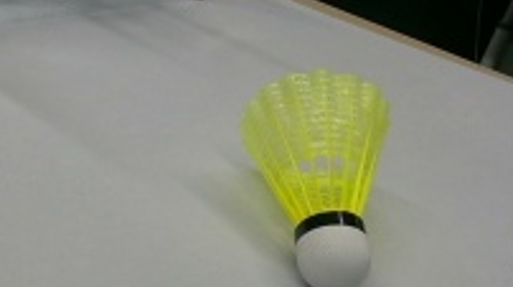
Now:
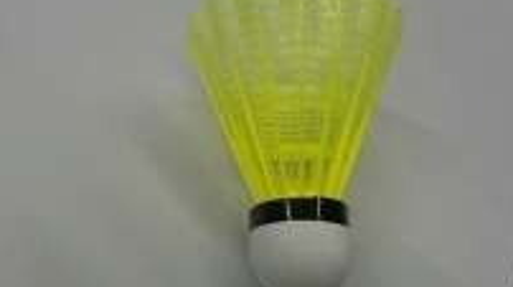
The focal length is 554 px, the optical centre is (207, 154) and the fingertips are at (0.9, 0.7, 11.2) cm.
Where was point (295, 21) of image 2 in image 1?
[322, 102]
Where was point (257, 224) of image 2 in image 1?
[300, 236]
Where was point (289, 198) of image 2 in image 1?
[324, 212]
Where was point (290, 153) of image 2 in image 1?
[323, 184]
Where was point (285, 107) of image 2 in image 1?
[318, 155]
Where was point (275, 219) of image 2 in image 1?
[314, 227]
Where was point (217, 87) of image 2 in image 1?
[267, 149]
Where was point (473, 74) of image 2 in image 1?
[444, 171]
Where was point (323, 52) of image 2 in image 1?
[342, 121]
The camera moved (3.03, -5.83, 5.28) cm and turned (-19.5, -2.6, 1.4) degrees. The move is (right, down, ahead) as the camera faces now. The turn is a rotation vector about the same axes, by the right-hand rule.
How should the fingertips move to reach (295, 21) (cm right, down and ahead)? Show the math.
In image 1: (322, 102)
Lens distortion: small
Corrected for the turn = (322, 102) rotated by (19.5, 2.6, -1.4) degrees = (358, -108)
Shift in y = -108 - 21 = -129 px
Pixels from centre = -108 - 154 = -262 px
Depth = (focal length * move down - pixels from centre * move ahead) / shift = (554 * (-5.83) - (-262) * 5.28) / (-129) = (-3229.82 - (-1383.36)) / (-129) = -1846.46 / (-129) = 14.3 cm
Right of the camera = (x - centre x) * depth / focal length = (295 - 207) * 14.3 / 554 = 2.3 cm
Down from the camera = (y - centre y) * depth / focal length = (21 - 154) * 14.3 / 554 = -3.4 cm
Offset = (right, down, depth) - fingertips = (2.3, -3.4, 14.3) - (0.9, 0.7, 11.2) = (1.4, -4.1, 3.1) cm
Would the fingertips close on that exact spot? no
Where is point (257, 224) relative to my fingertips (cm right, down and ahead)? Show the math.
In image 1: (300, 236)
Lens distortion: small
Corrected for the turn = (300, 236) rotated by (19.5, 2.6, -1.4) degrees = (327, 43)
Shift in y = 43 - 224 = -181 px
Pixels from centre = 43 - 154 = -111 px
Depth = (focal length * move down - pixels from centre * move ahead) / shift = (554 * (-5.83) - (-111) * 5.28) / (-181) = (-3229.82 - (-586.08)) / (-181) = -2643.74 / (-181) = 14.6 cm
Right of the camera = (x - centre x) * depth / focal length = (257 - 207) * 14.6 / 554 = 1.3 cm
Down from the camera = (y - centre y) * depth / focal length = (224 - 154) * 14.6 / 554 = 1.8 cm
Offset = (right, down, depth) - fingertips = (1.3, 1.8, 14.6) - (0.9, 0.7, 11.2) = (0.4, 1.1, 3.4) cm
Would the fingertips close on that exact spot? no
